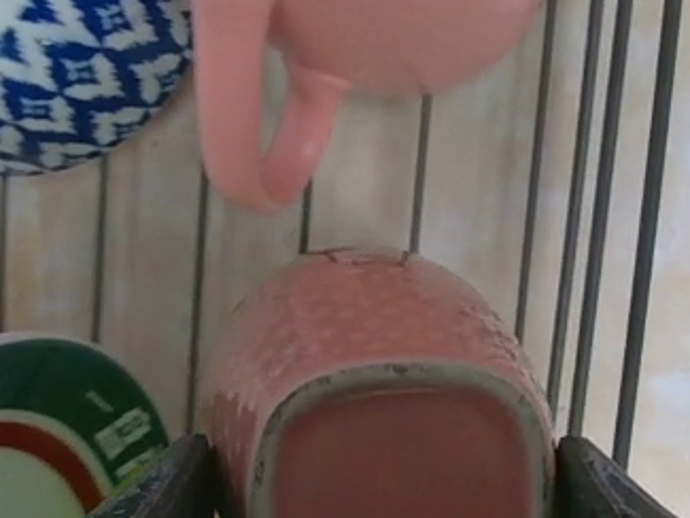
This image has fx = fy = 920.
From the camera, how far is the surface at 614,111?
a. 26 cm b. 52 cm
=> a.
closer one? the surface at 682,13 / the surface at 323,427
a. the surface at 682,13 b. the surface at 323,427
=> b.
How far back from the lens is the surface at 202,368?
a. 49 cm b. 10 cm c. 29 cm d. 17 cm
=> c.
How far is the surface at 502,94 from where the picture was taken?
a. 14 cm b. 26 cm
=> b.
Work out how far the surface at 100,489 is from the camera's viewpoint.
a. 16 cm b. 24 cm
=> b.
How much distance separates the camera from the surface at 574,37?
a. 12 cm b. 26 cm
=> b.
Please compute the straight-line distance between the surface at 323,427 and the surface at 100,489.
a. 8 cm b. 14 cm c. 24 cm d. 42 cm
=> b.
